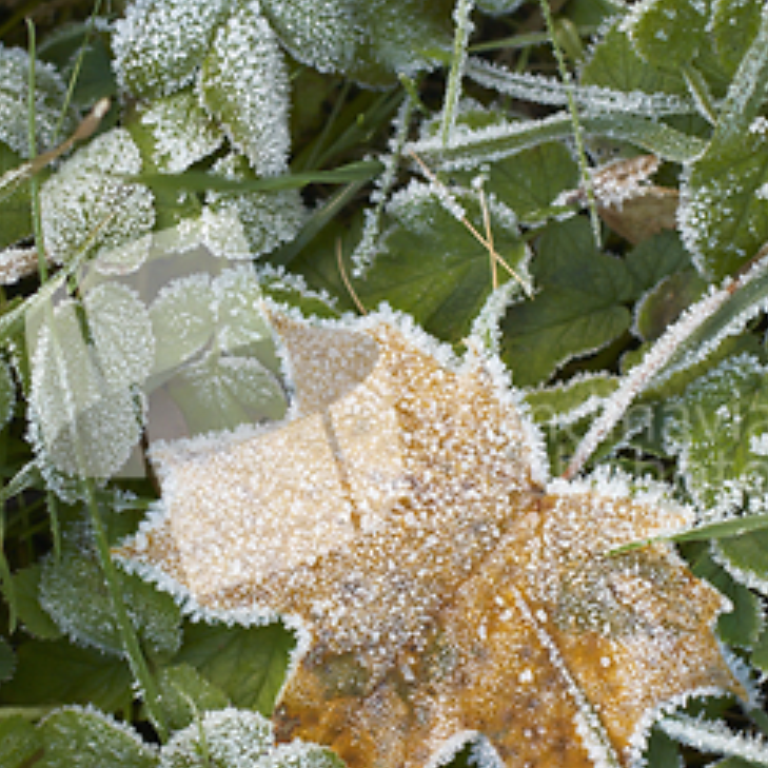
How much distance separates the camera from the frosty maple leaf at pixel (437, 573) in centimeters? No need to be exact. Answer in a sentence. Answer: The camera is 25 cm from the frosty maple leaf at pixel (437, 573).
How far does the point at (254, 61) sit from the frosty maple leaf at pixel (437, 573) in centimeters? No need to be exact. Tell me briefly. Answer: ~8 cm
what's the real distance the point at (267, 153) to the point at (576, 750)
Use centimeters. No need to be exact. Answer in a sentence. Answer: My estimate is 10 cm.
Give the depth of the point at (267, 153) relative to the camera. Use centimeters. No need to be exact. Answer in a sentence. Answer: It's 25 cm away.
What's the camera depth reading for the point at (254, 61) in centimeters? No need to be exact. Tell me briefly. Answer: 25 cm from the camera.
